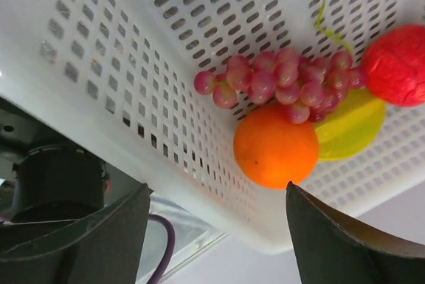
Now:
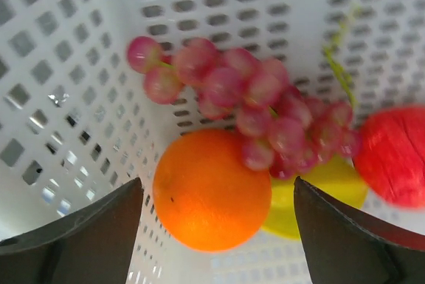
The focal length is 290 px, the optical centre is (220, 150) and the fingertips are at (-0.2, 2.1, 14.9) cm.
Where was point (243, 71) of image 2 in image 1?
[271, 68]
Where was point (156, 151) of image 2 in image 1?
[227, 137]
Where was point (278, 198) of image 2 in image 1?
[321, 135]
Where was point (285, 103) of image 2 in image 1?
[304, 73]
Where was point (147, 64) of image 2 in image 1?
[210, 87]
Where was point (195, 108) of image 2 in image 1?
[242, 98]
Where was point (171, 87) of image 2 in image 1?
[231, 96]
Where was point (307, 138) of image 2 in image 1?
[326, 88]
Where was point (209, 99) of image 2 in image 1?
[257, 94]
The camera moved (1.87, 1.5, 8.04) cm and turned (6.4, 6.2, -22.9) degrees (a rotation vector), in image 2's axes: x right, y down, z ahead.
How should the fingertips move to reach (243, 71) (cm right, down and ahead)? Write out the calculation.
Match in image 1: (271, 68)
Lens distortion: small
With the camera's turn undone = (271, 68) rotated by (-6.4, -6.2, 22.9) degrees = (260, 121)
Parallax in y = 121 - 71 = 50 px
Pixels from centre = 121 - 150 = -29 px
Depth = (focal length * move down - pixels from centre * move ahead) / parallax = (290 * 1.5 - (-29) * 8.04) / 50 = (435 - (-233.16)) / 50 = 668.16 / 50 = 13.4 cm
Right of the camera = (x - centre x) * depth / focal length = (243 - 220) * 13.4 / 290 = 1.1 cm
Down from the camera = (y - centre y) * depth / focal length = (71 - 150) * 13.4 / 290 = -3.7 cm
From the fingertips = (right, down, depth) - fingertips = (1.1, -3.7, 13.4) - (-0.2, 2.1, 14.9) = (1.3, -5.8, -1.5) cm
Between the fingers? no
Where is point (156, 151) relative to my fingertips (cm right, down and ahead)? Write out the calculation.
Match in image 1: (227, 137)
Lens distortion: small
With the camera's turn undone = (227, 137) rotated by (-6.4, -6.2, 22.9) degrees = (194, 166)
Parallax in x = 194 - 156 = 38 px
Pixels from centre = 194 - 220 = -26 px
Depth = (focal length * move right - pixels from centre * move ahead) / parallax = (290 * 1.87 - (-26) * 8.04) / 38 = (542.3 - (-209.04)) / 38 = 751.34 / 38 = 19.8 cm
Right of the camera = (x - centre x) * depth / focal length = (156 - 220) * 19.8 / 290 = -4.4 cm
Down from the camera = (y - centre y) * depth / focal length = (151 - 150) * 19.8 / 290 = 0.1 cm
From the fingertips = (right, down, depth) - fingertips = (-4.4, 0.1, 19.8) - (-0.2, 2.1, 14.9) = (-4.2, -2.0, 4.9) cm
Between the fingers? no
